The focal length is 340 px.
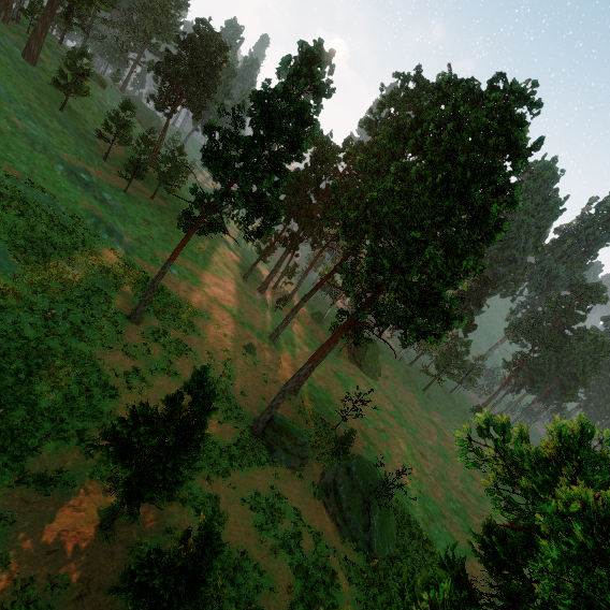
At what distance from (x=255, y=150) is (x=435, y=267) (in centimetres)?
1501

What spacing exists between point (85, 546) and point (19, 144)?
3559 cm

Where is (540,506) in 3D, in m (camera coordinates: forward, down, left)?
(4.01, 2.38, -2.79)

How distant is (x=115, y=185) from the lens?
4430 centimetres

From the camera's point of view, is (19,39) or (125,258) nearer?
(125,258)

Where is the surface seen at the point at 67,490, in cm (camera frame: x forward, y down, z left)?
(1612, 868, 1114)

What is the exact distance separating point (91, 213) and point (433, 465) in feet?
167

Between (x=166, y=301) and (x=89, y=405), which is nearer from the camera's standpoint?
(x=89, y=405)

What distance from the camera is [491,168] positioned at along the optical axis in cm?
2121

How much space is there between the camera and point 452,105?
3074 centimetres

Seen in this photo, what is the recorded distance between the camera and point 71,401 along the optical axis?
19654 millimetres

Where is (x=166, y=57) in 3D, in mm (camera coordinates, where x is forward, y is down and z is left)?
(54063, -38482, 21454)

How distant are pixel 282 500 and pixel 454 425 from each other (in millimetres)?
54136

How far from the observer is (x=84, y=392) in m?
20.6

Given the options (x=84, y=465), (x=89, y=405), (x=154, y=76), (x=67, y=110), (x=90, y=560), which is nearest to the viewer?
(x=90, y=560)

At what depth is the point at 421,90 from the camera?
5112 cm

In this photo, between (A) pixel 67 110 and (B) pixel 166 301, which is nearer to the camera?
(B) pixel 166 301

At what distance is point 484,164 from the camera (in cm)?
2162

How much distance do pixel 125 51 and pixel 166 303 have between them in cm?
7708

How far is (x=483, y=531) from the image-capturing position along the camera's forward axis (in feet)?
39.2

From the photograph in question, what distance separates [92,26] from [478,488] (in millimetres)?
109332

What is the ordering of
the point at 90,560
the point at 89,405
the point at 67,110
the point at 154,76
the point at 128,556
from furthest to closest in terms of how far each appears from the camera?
the point at 154,76 > the point at 67,110 > the point at 89,405 > the point at 128,556 > the point at 90,560

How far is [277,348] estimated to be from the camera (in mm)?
45419
